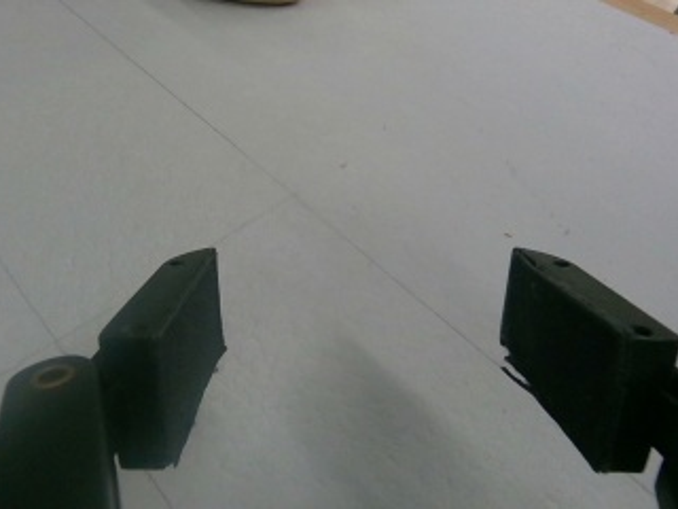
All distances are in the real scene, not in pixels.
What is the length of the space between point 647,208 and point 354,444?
0.166 m

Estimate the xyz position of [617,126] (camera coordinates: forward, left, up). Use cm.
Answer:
(23.7, -14.0, 6.5)

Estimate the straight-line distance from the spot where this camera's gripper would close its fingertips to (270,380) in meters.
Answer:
0.042

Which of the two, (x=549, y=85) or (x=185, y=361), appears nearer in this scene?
(x=185, y=361)

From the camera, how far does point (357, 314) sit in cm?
14.8

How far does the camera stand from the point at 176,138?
0.185 metres

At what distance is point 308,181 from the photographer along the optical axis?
181 mm

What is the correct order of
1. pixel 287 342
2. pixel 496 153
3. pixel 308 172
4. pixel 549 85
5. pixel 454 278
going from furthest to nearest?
pixel 549 85 > pixel 496 153 > pixel 308 172 > pixel 454 278 > pixel 287 342

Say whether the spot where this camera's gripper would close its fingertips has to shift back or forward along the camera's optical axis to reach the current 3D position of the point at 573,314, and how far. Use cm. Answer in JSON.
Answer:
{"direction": "back", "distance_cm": 3.3}

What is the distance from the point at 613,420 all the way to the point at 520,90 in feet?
0.692

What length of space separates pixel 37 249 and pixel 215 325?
8.8 cm

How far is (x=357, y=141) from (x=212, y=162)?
6.2cm

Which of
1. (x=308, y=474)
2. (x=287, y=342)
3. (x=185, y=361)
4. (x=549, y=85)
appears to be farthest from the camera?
(x=549, y=85)

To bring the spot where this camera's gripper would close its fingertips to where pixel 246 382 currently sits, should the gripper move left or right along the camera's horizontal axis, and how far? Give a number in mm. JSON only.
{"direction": "left", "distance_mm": 30}

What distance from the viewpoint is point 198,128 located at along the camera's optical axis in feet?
0.623

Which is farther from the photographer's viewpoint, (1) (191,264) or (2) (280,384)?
(2) (280,384)

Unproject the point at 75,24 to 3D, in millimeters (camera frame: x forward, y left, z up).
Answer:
(225, 133, 116)

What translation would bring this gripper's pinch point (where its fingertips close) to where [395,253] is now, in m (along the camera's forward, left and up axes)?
(0.053, -0.015, 0.007)

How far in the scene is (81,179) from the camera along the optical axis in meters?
0.165

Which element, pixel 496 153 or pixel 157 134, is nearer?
pixel 157 134

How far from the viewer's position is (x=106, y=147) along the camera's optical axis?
17.6 centimetres

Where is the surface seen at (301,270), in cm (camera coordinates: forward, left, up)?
(15.5, 1.3, -0.5)

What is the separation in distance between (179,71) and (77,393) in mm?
189

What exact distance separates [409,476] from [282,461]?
0.033 meters

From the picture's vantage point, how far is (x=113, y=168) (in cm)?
17.0

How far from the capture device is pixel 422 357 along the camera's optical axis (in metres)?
0.142

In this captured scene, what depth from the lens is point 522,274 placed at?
9.5 cm
